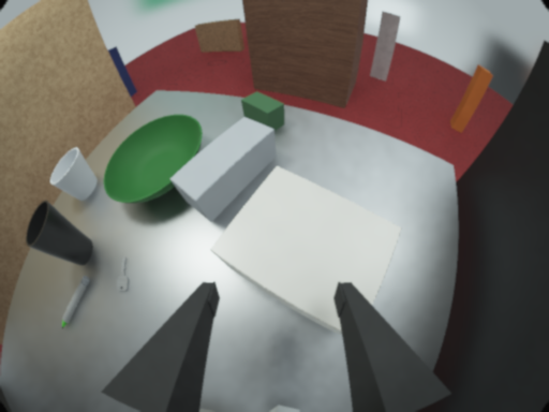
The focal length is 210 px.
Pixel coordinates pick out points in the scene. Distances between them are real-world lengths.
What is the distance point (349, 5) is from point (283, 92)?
33.42 inches

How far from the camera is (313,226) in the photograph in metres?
0.173

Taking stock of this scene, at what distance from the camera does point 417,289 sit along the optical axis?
0.638 ft

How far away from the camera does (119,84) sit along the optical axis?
511mm

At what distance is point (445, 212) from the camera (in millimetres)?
240

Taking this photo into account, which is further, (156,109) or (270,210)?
(156,109)

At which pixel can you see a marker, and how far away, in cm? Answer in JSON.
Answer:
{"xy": [75, 300], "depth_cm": 19.0}

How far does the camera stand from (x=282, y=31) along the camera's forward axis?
3.373 ft

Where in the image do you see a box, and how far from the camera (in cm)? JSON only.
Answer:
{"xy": [307, 246], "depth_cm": 16.5}

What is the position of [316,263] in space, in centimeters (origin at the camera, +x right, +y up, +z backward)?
(3.3, -4.5, -15.7)

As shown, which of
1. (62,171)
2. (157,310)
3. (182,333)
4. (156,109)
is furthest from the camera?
(156,109)

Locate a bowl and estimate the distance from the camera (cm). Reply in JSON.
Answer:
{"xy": [151, 158], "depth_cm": 32.3}

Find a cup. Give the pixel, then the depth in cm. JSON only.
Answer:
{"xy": [57, 236], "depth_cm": 16.9}

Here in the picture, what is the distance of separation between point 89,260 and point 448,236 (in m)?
0.543

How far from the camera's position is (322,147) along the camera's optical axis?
1.021ft

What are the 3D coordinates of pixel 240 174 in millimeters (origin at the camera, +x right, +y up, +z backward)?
(-42, 39, -254)

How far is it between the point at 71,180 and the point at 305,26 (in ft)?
4.533

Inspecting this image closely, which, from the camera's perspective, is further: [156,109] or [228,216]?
[156,109]

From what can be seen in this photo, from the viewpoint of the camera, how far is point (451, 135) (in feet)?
3.973

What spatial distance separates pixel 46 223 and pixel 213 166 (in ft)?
0.797

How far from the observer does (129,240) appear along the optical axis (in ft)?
0.817

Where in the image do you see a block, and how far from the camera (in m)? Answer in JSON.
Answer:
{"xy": [225, 166], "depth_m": 0.231}
